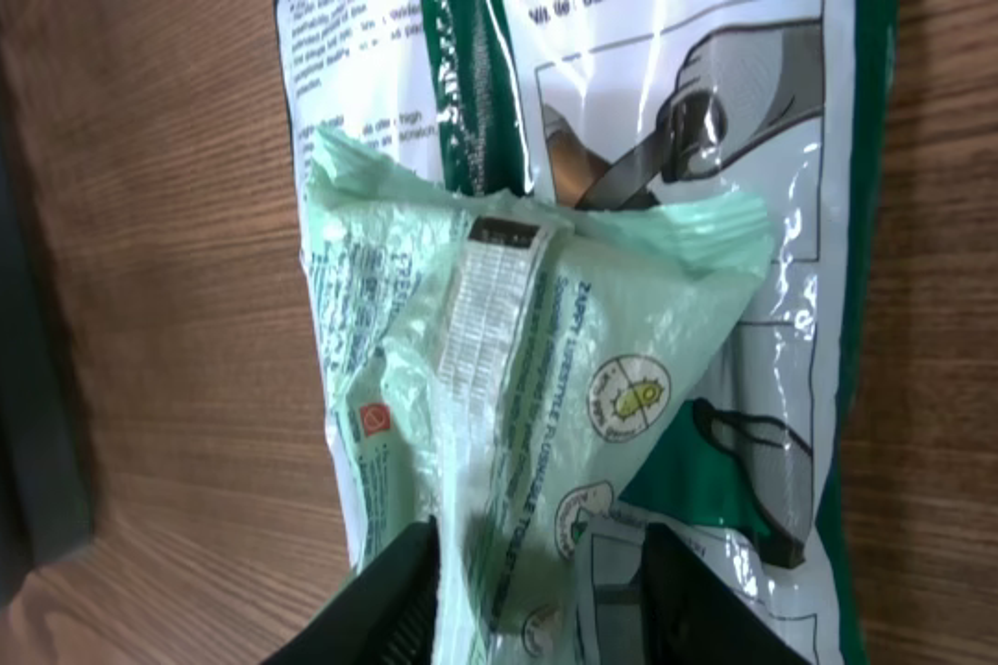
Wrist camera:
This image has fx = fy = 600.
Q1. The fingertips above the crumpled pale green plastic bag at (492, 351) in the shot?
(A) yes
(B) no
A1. B

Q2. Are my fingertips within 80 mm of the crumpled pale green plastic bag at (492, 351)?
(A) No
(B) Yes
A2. B

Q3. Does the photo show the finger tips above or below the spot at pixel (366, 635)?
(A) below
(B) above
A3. B

